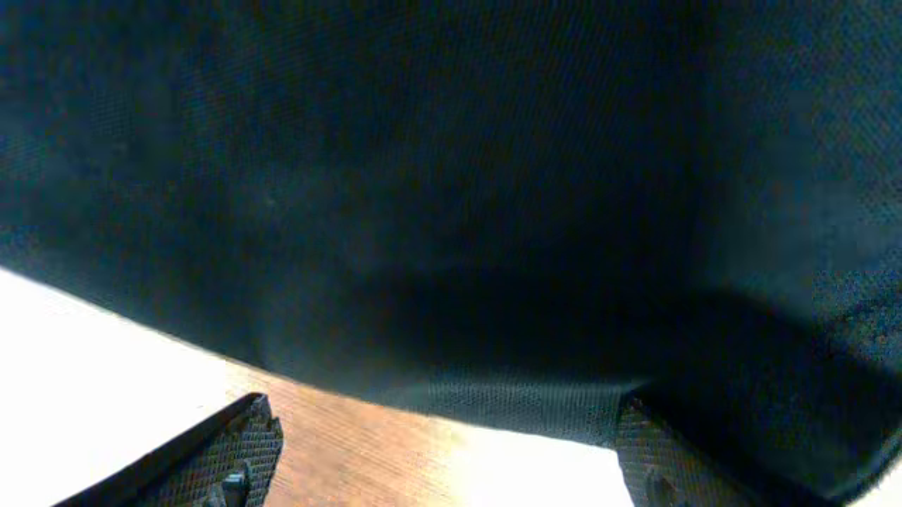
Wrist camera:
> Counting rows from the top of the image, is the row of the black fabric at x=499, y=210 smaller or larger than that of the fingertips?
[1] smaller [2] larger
[1] smaller
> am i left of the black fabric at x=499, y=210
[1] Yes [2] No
[1] Yes
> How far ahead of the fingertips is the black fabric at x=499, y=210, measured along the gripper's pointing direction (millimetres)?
13 millimetres
